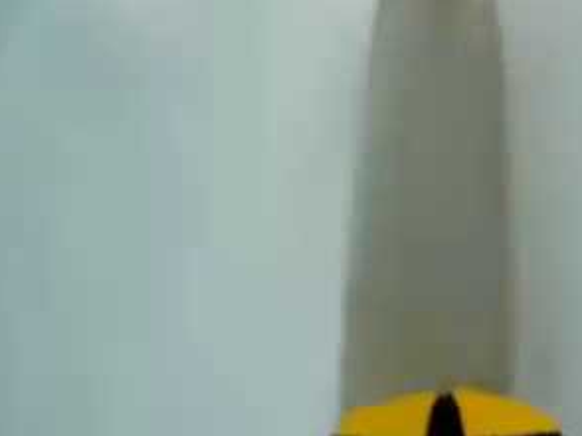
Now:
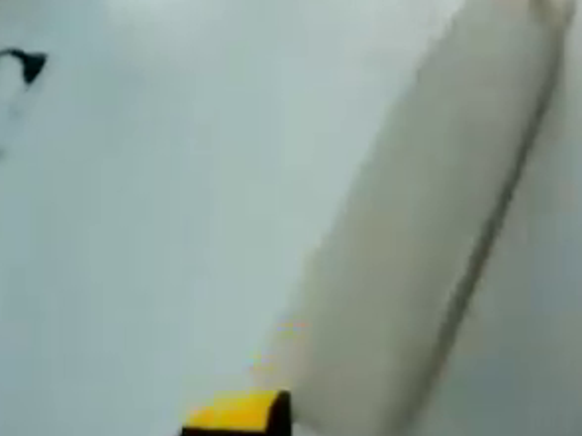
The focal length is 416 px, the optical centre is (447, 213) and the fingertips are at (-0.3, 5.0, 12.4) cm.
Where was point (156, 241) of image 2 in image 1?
[111, 235]
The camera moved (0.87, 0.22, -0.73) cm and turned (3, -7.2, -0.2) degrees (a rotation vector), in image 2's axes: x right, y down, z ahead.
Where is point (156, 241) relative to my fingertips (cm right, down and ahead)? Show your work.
In image 1: (111, 235)
Lens distortion: too large to triangulate
Estimated depth: about 18.4 cm
Right of the camera: about -15.8 cm
Down from the camera: about 1.6 cm
Offset = (right, down, depth) - fingertips = (-15.8, 1.6, 18.4) - (-0.3, 5.0, 12.4) = (-15.5, -3.4, 6.0) cm
Between the fingers? no
